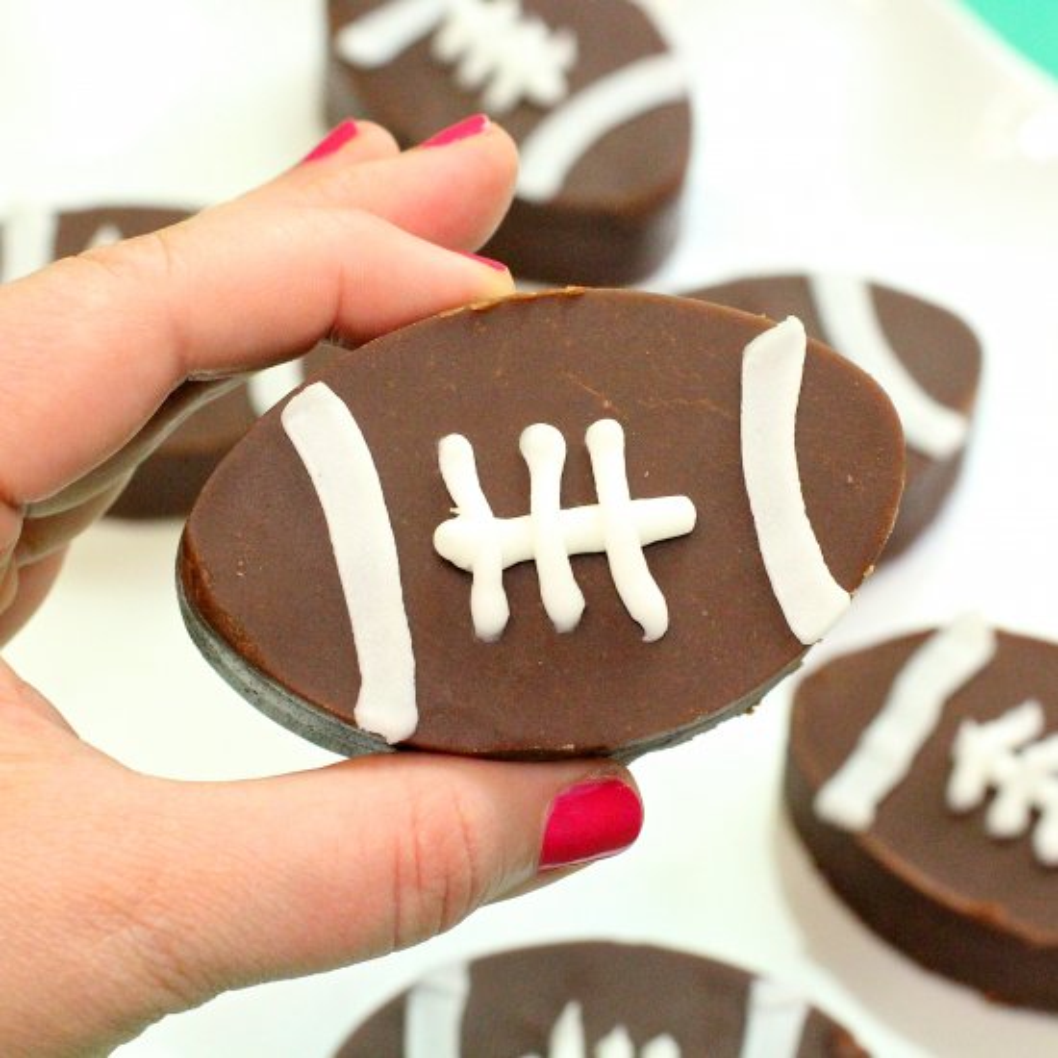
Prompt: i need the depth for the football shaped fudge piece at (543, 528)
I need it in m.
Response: 0.259

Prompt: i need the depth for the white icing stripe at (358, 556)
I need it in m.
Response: 0.260

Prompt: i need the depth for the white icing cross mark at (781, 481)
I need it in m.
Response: 0.264

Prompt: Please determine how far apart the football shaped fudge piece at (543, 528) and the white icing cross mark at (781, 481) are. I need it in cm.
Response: 2.7

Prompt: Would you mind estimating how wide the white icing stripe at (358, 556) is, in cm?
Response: 0.6

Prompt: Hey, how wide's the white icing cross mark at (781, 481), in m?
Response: 0.006

